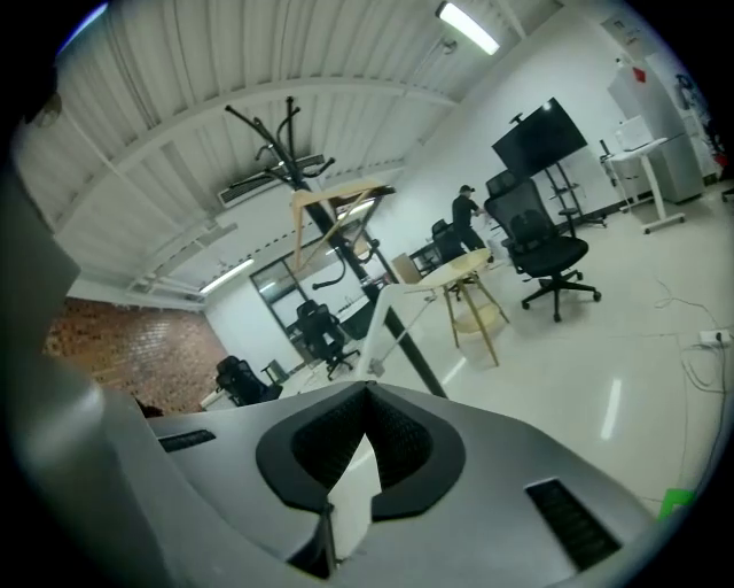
> What's the camera depth reading for the point at (x=309, y=315)?
[A] 50.5 feet
[B] 17.3 feet
[C] 10.1 feet
[D] 29.6 feet
C
> Give me the depth of the point at (x=444, y=141).
[A] 18.1 feet
[B] 4.5 feet
[C] 7.2 feet
[D] 11.4 feet
D
> Let me know whether the point at (x=228, y=239) is farther from the camera than 5 feet.
[A] No
[B] Yes
B
> What's the depth of the point at (x=517, y=360) in this frame?
[A] 4.1 feet
[B] 2.0 feet
A
> What depth does the camera see the point at (x=236, y=303) at?
[A] 16.7 feet
[B] 10.4 feet
[C] 4.0 feet
[D] 6.5 feet
A
> So how far away from us is the point at (x=275, y=372) in this picture?
[A] 9.7 feet
[B] 5.7 feet
[C] 3.3 feet
[D] 16.5 feet
D
> How far off is the point at (x=399, y=253) from whoever took this picture?
[A] 23.6 feet
[B] 15.7 feet
[C] 10.5 feet
[D] 35.4 feet
A
